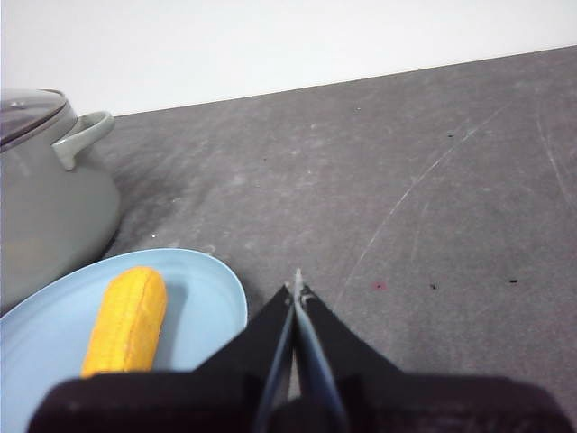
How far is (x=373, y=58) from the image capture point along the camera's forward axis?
713 millimetres

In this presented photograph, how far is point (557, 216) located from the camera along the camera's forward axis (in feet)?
1.074

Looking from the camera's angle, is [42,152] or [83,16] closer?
[42,152]

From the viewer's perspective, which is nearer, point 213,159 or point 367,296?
point 367,296

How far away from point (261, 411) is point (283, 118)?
60.2 cm

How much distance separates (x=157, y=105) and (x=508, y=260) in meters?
0.717

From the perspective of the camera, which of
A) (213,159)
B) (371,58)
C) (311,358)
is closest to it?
(311,358)

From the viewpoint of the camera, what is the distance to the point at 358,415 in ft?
0.199

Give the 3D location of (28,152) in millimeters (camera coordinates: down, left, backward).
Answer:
(-48, 202, -308)

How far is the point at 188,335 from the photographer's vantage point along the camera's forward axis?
287 mm

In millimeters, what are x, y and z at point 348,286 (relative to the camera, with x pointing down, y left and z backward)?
(54, -40, -306)

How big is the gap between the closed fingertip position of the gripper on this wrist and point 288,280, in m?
0.192

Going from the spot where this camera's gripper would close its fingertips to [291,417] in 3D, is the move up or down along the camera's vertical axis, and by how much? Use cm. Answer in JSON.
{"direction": "down", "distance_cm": 1.8}

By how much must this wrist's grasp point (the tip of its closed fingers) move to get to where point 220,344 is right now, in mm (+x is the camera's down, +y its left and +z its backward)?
(61, 51, -140)

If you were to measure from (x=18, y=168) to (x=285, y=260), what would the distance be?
0.704ft

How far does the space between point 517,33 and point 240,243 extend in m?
0.594

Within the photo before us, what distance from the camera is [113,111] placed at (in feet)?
2.723

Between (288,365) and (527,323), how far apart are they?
8.00 inches

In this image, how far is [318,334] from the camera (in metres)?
0.094

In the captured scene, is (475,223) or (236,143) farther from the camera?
(236,143)

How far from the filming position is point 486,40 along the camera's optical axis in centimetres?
67.4

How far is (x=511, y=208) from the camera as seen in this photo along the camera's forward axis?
34.6 cm

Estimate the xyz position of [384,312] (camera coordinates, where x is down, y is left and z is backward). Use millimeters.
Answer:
(67, -61, -278)

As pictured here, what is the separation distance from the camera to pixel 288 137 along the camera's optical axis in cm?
57.6

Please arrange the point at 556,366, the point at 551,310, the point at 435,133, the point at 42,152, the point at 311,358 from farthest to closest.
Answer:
the point at 435,133 > the point at 42,152 > the point at 551,310 > the point at 556,366 > the point at 311,358

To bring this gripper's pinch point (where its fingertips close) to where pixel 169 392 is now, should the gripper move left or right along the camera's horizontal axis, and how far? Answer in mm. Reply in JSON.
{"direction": "left", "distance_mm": 16}

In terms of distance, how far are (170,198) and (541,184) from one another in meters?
0.387
